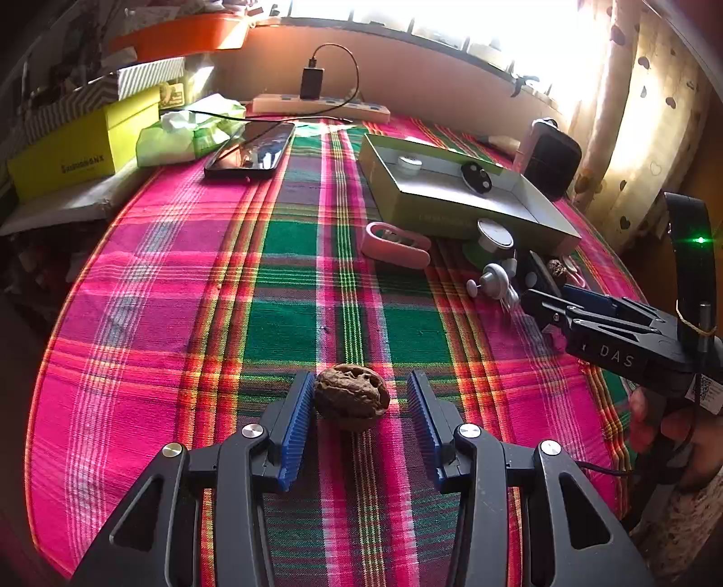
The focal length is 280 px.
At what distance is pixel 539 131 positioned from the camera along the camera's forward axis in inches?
12.22

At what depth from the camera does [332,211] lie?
0.709 feet

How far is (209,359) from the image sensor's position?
0.123 m

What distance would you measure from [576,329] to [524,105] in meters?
0.746

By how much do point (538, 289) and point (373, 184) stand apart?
16.9 centimetres

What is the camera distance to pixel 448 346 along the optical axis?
158 mm

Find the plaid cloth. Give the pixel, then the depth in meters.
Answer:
[181, 316], 0.132 meters

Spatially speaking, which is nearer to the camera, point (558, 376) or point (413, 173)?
point (558, 376)

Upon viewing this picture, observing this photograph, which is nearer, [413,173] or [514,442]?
[514,442]

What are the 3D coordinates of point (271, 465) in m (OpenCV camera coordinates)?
(-0.025, 0.045, 0.067)

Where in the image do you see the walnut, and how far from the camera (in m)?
[351, 396], 0.101 m

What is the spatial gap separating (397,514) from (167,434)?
4.29 inches

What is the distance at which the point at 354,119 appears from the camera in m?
0.426

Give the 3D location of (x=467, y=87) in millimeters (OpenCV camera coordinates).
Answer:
(260, -540, 489)

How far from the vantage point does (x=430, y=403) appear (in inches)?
3.64

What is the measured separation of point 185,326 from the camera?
13.0 cm

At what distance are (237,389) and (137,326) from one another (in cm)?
7.5

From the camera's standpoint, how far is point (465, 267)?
0.681ft

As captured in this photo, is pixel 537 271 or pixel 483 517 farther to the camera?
pixel 537 271
